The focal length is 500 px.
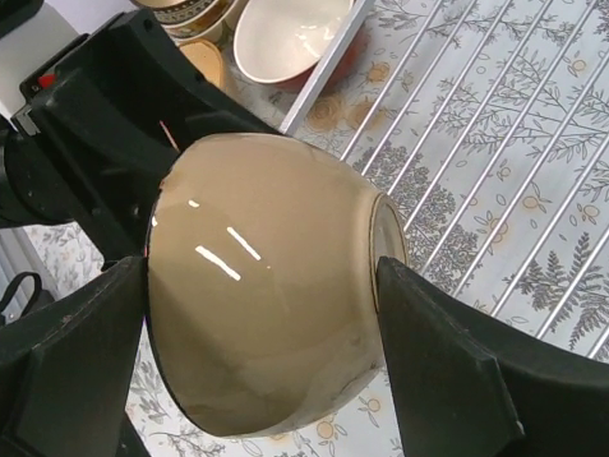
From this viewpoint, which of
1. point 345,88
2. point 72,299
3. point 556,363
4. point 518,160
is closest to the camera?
point 556,363

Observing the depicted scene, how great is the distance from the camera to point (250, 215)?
14.3cm

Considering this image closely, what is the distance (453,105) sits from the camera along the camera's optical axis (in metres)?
0.37

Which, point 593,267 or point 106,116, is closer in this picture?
point 106,116

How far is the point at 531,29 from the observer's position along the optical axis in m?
0.35

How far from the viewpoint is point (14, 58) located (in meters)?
0.18

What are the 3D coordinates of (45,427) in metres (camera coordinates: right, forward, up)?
(-0.043, 0.080, -0.033)

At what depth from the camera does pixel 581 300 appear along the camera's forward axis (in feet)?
0.99

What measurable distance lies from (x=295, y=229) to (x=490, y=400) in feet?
0.25

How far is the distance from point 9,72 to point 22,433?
15.9 cm

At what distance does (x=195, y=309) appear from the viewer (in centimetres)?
13.9

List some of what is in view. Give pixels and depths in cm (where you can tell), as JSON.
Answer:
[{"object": "white bowl", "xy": [293, 13], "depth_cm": 44.3}, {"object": "tan bowl", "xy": [267, 289], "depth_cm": 13.8}, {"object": "silver wire dish rack", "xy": [497, 84]}]

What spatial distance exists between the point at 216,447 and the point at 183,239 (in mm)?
318

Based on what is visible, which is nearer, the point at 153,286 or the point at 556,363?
the point at 556,363

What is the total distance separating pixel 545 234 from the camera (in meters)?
0.32

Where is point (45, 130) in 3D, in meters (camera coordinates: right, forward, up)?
(-0.096, 0.178, 0.036)

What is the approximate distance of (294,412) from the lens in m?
0.15

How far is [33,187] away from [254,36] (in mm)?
281
